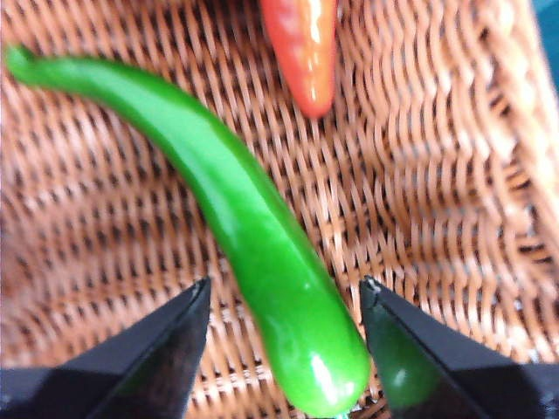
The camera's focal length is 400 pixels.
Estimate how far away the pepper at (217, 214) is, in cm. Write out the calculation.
True size: about 14.2 cm
Opposite edges: (84, 57), (364, 387)
Apparent size = sqrt((364 - 84)^2 + (387 - 57)^2) = 433 px
Distance from the camera = focal length * true size / apparent size = 400 * 14.2 / 433 = 13.1 cm
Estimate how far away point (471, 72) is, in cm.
11.8
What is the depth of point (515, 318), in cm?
12.2
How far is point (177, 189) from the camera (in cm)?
15.2
